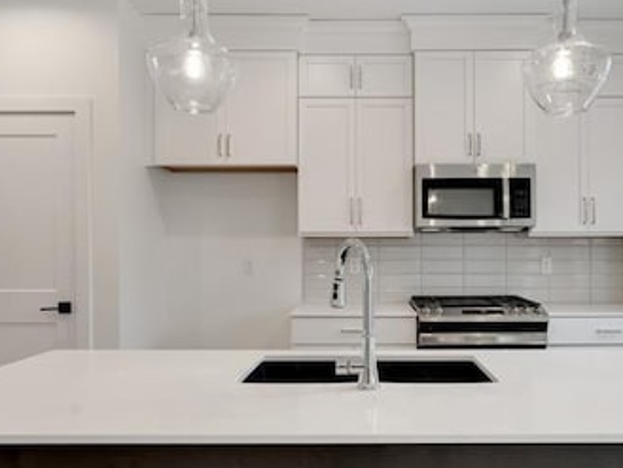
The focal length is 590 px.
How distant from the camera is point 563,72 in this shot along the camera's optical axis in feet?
6.06

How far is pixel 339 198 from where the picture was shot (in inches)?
148

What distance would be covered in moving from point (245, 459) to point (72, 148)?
2.66 meters

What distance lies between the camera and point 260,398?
1515mm

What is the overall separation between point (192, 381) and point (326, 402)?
464 mm

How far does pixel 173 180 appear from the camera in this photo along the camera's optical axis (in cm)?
422

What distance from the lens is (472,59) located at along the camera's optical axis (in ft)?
12.0

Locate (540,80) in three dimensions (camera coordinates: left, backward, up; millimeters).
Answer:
(-764, -1893, 507)

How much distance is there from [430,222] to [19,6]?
2672mm

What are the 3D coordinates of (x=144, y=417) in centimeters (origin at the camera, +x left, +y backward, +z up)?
(37, -137, -42)

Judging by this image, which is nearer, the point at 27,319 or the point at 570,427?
the point at 570,427

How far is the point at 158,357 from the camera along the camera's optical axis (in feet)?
6.94

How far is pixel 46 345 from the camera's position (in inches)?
141

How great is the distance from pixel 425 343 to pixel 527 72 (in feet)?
6.11

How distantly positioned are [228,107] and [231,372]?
2351 mm

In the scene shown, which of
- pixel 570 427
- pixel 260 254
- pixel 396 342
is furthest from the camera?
pixel 260 254

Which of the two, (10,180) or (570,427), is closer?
(570,427)

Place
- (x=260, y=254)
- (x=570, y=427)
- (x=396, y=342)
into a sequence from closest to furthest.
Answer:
(x=570, y=427) → (x=396, y=342) → (x=260, y=254)

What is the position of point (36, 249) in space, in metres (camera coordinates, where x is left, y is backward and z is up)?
(1.57, -3.58, -0.10)

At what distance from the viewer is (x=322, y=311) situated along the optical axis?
12.0 feet

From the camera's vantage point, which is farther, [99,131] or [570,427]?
[99,131]

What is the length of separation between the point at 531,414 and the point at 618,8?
306cm

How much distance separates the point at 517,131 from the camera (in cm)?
363
